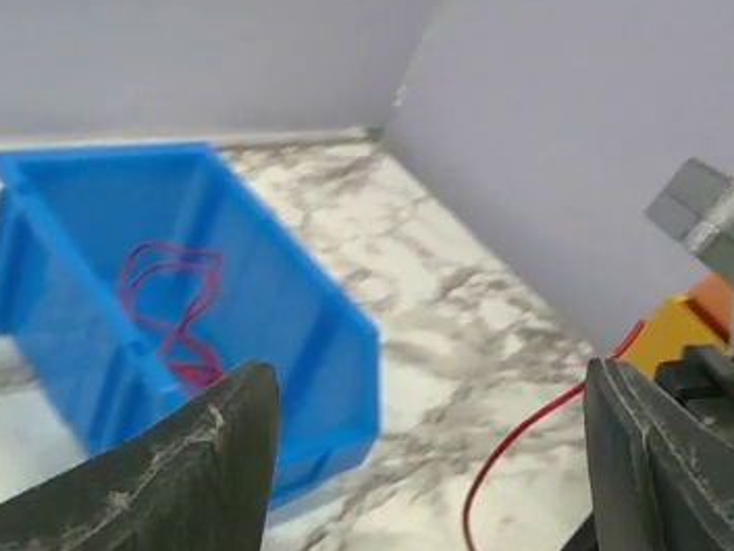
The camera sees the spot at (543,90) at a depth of 904 millimetres.
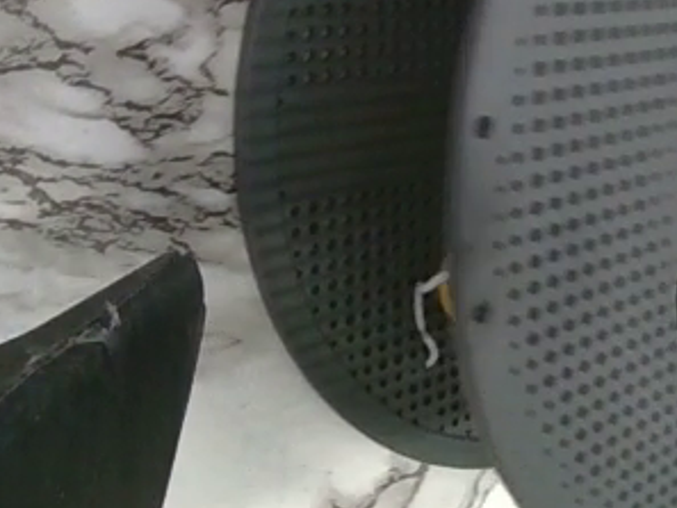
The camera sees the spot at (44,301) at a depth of 187 millimetres.
